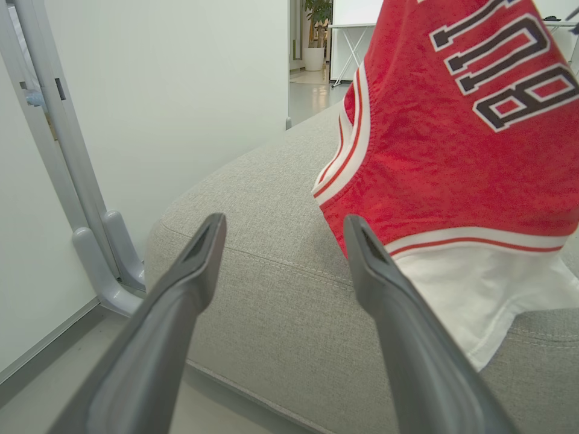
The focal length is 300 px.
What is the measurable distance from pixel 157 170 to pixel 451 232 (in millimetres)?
647

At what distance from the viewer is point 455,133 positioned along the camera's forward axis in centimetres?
20.7

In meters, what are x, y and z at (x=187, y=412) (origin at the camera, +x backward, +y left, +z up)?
(-0.480, 0.168, -0.323)

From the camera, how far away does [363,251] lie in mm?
90

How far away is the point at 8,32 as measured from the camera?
0.375m

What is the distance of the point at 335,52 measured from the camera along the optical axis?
350.6cm

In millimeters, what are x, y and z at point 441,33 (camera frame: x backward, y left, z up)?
(-188, -98, 118)

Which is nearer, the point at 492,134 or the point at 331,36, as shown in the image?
the point at 492,134

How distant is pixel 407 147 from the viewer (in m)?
0.224

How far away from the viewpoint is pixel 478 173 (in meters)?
0.208

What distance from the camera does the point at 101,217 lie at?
0.575 metres

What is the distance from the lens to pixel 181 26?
0.666m

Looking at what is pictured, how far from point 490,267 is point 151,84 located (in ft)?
2.257

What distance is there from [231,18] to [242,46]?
8.8 centimetres

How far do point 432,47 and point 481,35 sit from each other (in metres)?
0.028

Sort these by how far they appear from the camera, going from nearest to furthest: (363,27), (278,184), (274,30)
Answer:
(278,184)
(274,30)
(363,27)

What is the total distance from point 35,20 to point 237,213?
439 millimetres

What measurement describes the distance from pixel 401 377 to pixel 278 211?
304 millimetres

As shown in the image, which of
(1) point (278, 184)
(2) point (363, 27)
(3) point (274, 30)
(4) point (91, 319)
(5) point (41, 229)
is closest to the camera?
(1) point (278, 184)

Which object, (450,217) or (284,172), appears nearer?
(450,217)

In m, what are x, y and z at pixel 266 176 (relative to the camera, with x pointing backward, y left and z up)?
(-0.440, 0.035, 0.061)

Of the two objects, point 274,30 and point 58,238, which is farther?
point 274,30

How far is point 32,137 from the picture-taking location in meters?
0.435
